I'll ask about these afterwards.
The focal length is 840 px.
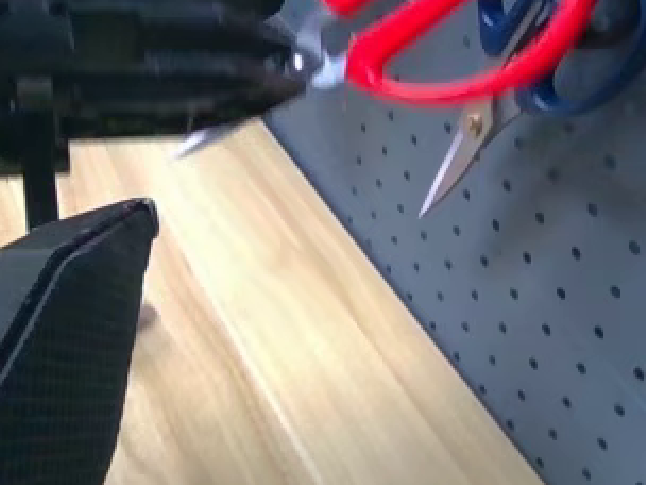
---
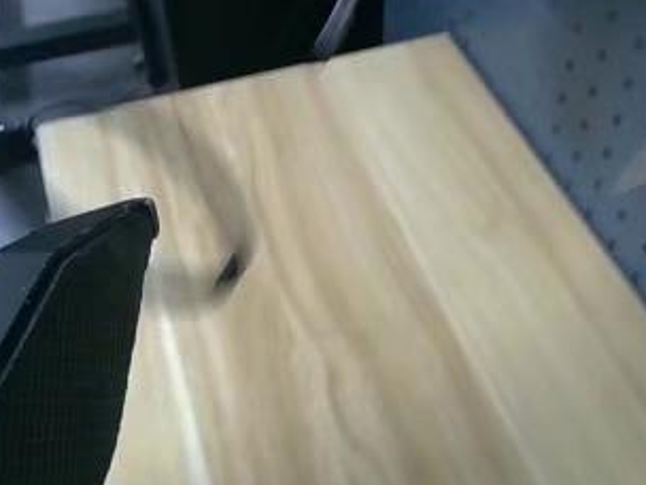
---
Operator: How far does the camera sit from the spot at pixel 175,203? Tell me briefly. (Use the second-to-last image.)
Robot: About 539 millimetres.
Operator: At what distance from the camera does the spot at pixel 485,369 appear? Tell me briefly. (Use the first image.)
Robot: 425 millimetres from the camera.
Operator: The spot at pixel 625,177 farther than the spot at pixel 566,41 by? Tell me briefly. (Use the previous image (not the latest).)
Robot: 65 millimetres, approximately.
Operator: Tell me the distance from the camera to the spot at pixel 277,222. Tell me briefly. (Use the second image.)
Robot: About 486 millimetres from the camera.
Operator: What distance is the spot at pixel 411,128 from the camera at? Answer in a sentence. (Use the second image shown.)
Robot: It's about 532 millimetres away.
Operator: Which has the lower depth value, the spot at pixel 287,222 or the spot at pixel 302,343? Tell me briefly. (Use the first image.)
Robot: the spot at pixel 302,343
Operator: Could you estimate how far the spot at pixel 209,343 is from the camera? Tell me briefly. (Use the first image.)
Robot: 457 millimetres, roughly.
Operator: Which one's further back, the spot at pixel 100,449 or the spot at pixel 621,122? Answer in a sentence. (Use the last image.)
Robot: The spot at pixel 621,122, it's more distant.
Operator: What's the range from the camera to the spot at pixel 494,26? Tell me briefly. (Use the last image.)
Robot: Depth: 526 millimetres.
